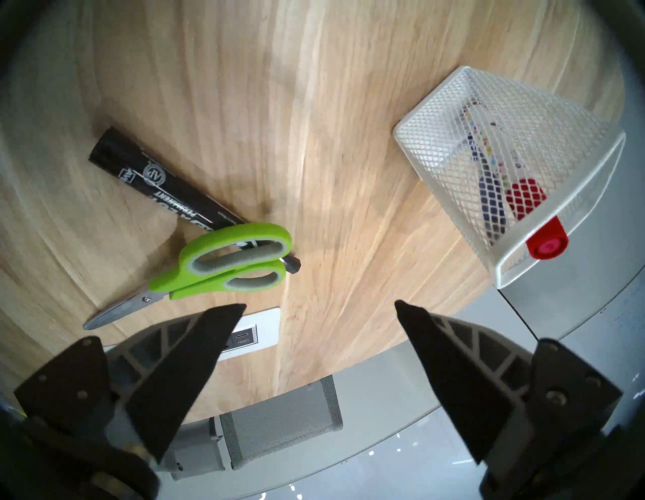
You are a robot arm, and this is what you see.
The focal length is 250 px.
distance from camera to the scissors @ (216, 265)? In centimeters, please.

16.0 centimeters.

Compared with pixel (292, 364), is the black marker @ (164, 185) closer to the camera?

Yes.

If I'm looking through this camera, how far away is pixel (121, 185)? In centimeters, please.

11.9 centimeters.

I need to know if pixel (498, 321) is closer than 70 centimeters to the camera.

No.

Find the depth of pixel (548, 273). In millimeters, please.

1556 millimeters.

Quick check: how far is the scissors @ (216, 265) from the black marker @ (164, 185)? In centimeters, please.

6.4 centimeters.

